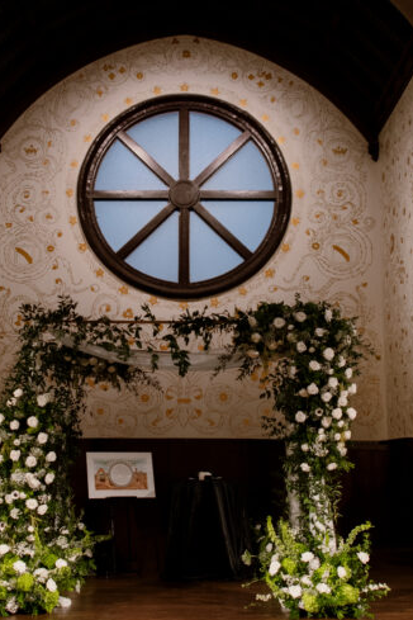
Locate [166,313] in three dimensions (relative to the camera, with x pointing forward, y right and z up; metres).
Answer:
(10.08, -0.46, -0.04)

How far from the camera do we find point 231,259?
33.6ft

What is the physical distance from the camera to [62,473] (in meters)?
5.80

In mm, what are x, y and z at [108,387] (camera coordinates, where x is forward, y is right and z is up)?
(9591, -1070, -838)

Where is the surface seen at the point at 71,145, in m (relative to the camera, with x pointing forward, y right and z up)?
(10.33, -1.60, 1.95)

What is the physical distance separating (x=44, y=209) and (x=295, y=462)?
561 centimetres

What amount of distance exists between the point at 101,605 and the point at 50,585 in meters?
0.44

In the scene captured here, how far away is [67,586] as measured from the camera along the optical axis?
5.34m

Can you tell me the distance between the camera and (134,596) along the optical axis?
568 centimetres

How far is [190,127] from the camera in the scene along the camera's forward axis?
1040 cm

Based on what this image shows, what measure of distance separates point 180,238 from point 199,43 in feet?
7.93

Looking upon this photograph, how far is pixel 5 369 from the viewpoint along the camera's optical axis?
32.7 ft

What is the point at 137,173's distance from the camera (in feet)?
33.9

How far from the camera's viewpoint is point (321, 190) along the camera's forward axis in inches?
408

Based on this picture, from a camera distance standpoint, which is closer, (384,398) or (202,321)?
(202,321)

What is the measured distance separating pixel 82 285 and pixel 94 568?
4.81 meters

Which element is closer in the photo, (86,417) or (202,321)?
(202,321)

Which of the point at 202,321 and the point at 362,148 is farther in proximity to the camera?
the point at 362,148

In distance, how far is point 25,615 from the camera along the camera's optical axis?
4841 millimetres

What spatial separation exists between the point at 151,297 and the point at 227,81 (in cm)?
275

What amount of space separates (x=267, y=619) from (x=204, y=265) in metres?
5.87
